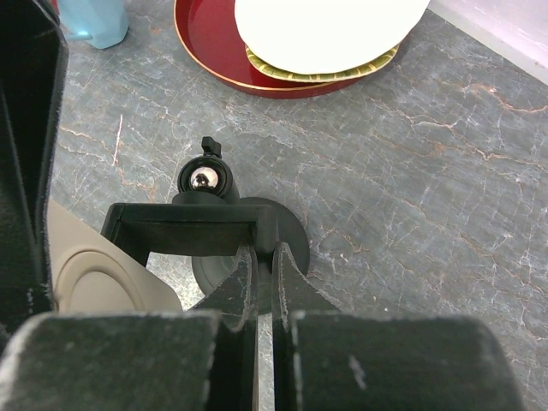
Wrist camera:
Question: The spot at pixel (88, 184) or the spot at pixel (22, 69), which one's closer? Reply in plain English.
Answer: Going with the spot at pixel (22, 69).

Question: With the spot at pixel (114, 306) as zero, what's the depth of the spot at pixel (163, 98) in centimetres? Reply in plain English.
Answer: About 29.5 cm.

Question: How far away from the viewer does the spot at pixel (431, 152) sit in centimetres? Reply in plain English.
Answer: That's 34.0 cm.

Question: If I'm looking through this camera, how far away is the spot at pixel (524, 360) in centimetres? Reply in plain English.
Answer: Depth: 26.9 cm.

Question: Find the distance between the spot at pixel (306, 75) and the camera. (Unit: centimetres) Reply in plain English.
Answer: Close to 34.0 cm.

